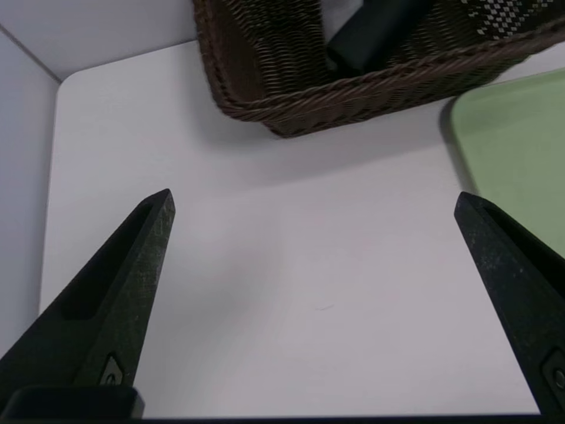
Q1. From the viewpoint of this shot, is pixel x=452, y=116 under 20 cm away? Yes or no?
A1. no

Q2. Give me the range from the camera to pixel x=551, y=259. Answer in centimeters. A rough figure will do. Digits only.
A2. 9

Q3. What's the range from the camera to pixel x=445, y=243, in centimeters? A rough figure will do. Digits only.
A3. 33

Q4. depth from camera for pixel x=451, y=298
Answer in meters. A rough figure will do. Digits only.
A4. 0.31

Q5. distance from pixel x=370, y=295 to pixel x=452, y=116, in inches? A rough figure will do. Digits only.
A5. 7

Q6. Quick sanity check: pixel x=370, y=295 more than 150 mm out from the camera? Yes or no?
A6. yes

